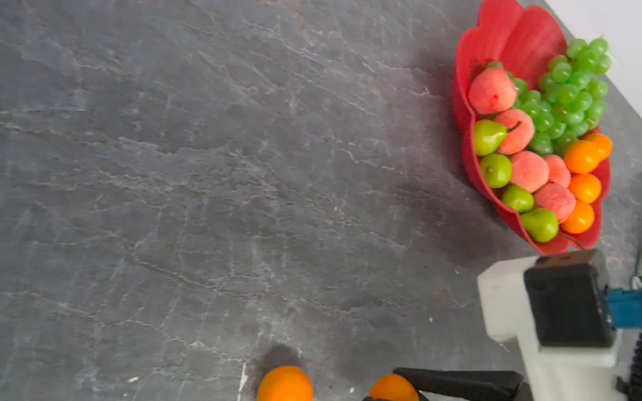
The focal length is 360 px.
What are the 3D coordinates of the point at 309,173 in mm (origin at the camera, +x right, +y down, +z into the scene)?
(-8, -18, 273)

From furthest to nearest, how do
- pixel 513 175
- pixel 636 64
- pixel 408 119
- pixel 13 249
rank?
pixel 636 64, pixel 513 175, pixel 408 119, pixel 13 249

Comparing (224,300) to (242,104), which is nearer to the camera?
(224,300)

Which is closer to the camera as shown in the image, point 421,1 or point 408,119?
point 408,119

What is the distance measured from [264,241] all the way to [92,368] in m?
0.113

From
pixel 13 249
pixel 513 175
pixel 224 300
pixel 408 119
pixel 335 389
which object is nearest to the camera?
pixel 13 249

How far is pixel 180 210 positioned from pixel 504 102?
0.306 metres

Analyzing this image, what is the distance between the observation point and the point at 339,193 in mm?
282

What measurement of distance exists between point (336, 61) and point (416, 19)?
0.380 ft

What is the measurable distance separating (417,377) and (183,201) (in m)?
0.178

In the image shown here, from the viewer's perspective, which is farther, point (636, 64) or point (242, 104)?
point (636, 64)

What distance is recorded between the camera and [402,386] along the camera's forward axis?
21.1cm

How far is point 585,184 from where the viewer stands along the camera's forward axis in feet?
1.198

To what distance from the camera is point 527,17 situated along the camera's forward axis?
38.2 cm

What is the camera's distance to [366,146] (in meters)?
0.304

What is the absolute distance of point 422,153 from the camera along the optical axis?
0.333 metres

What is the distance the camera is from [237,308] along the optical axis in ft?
0.749

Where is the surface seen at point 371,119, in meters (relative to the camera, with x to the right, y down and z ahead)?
(0.044, -0.064, 0.312)

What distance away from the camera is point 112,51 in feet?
0.748

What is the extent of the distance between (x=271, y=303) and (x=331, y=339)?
0.052m

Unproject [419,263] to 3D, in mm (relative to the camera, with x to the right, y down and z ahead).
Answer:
(86, 52, 305)

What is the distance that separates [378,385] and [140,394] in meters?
0.134

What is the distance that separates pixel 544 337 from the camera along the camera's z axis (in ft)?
0.443
